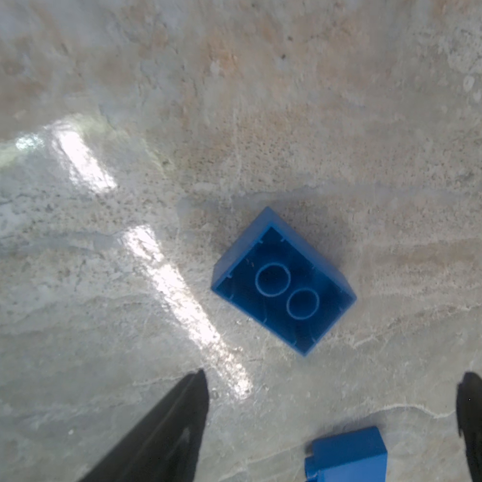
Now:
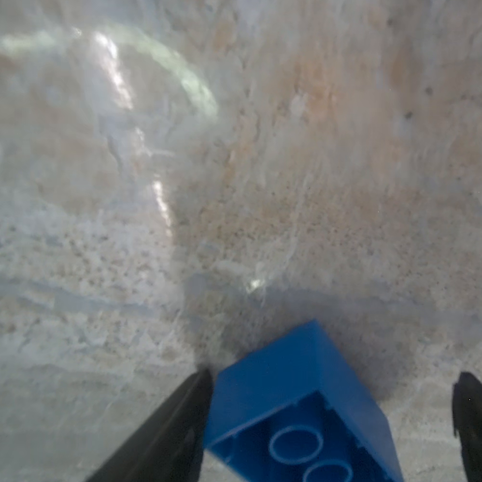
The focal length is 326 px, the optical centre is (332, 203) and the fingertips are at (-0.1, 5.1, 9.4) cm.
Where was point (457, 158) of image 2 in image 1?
[323, 75]
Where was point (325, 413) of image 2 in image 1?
[285, 247]
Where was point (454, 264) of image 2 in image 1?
[349, 147]
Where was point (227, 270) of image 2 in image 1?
[202, 190]
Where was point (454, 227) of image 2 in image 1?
[339, 121]
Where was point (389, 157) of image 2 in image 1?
[280, 85]
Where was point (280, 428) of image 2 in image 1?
[259, 268]
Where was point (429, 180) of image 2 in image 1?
[311, 94]
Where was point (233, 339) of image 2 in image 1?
[219, 243]
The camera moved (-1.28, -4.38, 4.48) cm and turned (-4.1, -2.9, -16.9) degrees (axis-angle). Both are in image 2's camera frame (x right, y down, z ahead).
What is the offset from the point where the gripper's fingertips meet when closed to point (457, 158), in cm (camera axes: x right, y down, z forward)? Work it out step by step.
Same point in image 1: (323, 75)
Lens distortion: small, but non-square pixels can throw off triangulation
Depth ≈ 8.0 cm
Right of the camera = (x - centre x) · depth / focal length = (457 - 332) · 8.0 / 326 = 3.1 cm
Down from the camera = (y - centre y) · depth / focal length = (158 - 203) · 8.0 / 326 = -1.1 cm
From the fingertips = (right, down, depth) - fingertips = (3.1, -1.1, 8.0) - (-0.1, 5.1, 9.4) = (3.2, -6.2, -1.4) cm
If I closed now, would that point be between the fingertips? no
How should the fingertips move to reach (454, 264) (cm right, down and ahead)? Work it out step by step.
Same point in image 1: (349, 147)
Lens distortion: small
Without the rotation = (349, 147) rotated by (4.1, 2.9, 16.9) degrees = (385, 133)
Parallax in y = 133 - 264 = -131 px
Pixels from centre = 133 - 203 = -70 px
Depth = (focal length · move down - pixels from centre · move ahead) / parallax = (326 · (-4.38) - (-70) · 4.48) / (-131) = (-1427.88 - (-313.6)) / (-131) = -1114.28 / (-131) = 8.5 cm
Right of the camera = (x - centre x) · depth / focal length = (454 - 332) · 8.5 / 326 = 3.2 cm
Down from the camera = (y - centre y) · depth / focal length = (264 - 203) · 8.5 / 326 = 1.6 cm
From the fingertips = (right, down, depth) - fingertips = (3.2, 1.6, 8.5) - (-0.1, 5.1, 9.4) = (3.3, -3.5, -0.9) cm
If I closed now, would that point be between the fingertips? no
